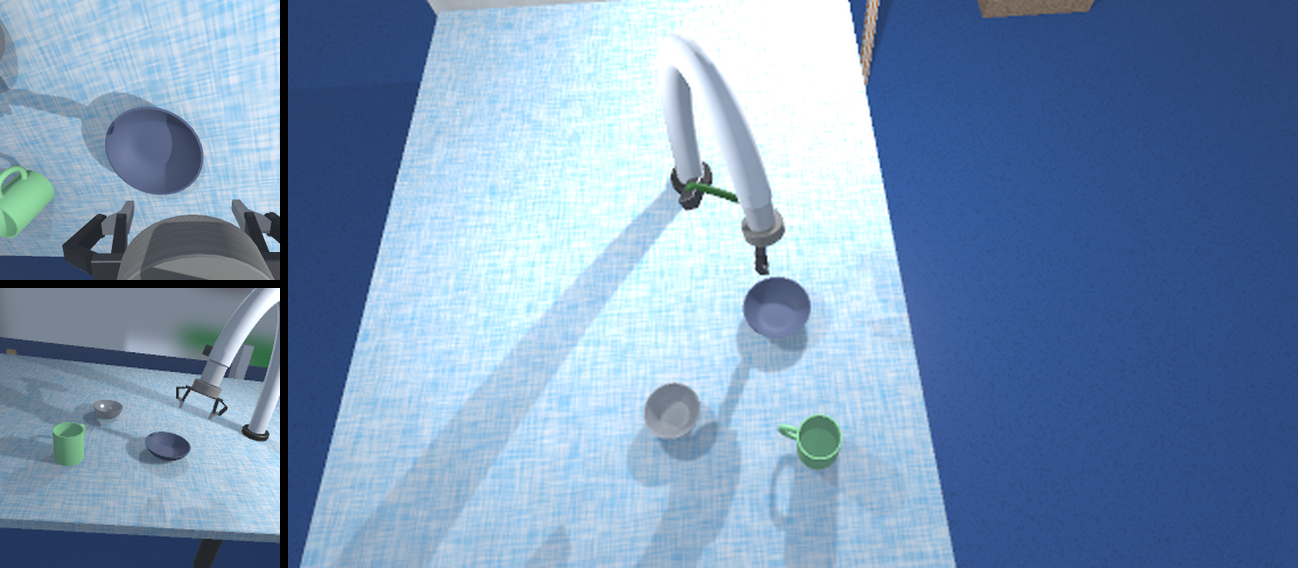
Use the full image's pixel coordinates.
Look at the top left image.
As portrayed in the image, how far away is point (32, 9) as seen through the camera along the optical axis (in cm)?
27.3

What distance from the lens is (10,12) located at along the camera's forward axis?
28.4cm

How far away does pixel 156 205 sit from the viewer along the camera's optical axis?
35.9 cm

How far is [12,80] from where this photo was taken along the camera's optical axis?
0.33 m

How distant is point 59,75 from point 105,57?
75 millimetres

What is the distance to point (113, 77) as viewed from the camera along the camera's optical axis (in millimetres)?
279

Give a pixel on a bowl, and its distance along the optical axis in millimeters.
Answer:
(154, 150), 305 millimeters

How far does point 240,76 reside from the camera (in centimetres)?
22.8

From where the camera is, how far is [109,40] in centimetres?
26.0

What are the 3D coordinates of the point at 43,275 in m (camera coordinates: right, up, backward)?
(-1.013, -1.458, -2.411)

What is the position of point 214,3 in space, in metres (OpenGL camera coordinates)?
(0.076, 0.139, -0.207)

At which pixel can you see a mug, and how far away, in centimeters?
(14, 201), 35.5 centimeters

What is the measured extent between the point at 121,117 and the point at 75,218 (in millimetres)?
275

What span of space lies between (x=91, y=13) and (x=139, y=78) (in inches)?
3.51

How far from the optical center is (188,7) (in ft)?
0.71
